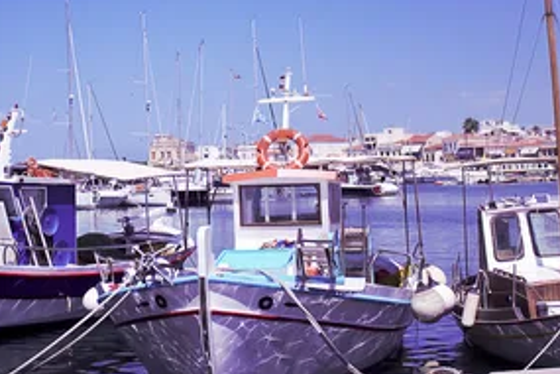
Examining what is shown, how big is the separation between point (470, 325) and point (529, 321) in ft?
5.07

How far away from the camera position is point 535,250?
60.6 ft

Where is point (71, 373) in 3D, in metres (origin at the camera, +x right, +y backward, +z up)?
(-3.66, -18.34, -3.26)

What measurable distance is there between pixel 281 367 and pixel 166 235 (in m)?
18.1

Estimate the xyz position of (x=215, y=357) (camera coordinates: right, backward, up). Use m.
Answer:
(-0.87, -14.02, -2.25)

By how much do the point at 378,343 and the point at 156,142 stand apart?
64.1m

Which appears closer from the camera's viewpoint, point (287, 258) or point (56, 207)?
point (287, 258)

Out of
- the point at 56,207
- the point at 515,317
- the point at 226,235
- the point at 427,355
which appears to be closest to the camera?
the point at 515,317

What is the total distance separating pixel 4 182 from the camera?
22210 millimetres

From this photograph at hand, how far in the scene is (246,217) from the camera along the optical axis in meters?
17.3

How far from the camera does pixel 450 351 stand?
2041 centimetres

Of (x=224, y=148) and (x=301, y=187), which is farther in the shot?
(x=224, y=148)

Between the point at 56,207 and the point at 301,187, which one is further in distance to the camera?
the point at 56,207

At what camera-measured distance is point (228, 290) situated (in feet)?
45.7

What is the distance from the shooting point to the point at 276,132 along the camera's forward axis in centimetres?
1880

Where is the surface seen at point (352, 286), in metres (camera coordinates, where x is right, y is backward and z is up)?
(1.03, -15.17, -1.41)

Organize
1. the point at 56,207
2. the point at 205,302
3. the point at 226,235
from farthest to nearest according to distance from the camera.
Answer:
the point at 226,235 → the point at 56,207 → the point at 205,302

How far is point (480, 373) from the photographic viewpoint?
698 inches

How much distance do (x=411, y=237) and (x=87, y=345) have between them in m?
32.3

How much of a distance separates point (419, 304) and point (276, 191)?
10.1 feet

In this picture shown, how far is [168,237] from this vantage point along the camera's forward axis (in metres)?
30.4

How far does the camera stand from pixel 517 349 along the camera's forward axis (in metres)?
16.4

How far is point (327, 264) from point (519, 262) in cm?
438
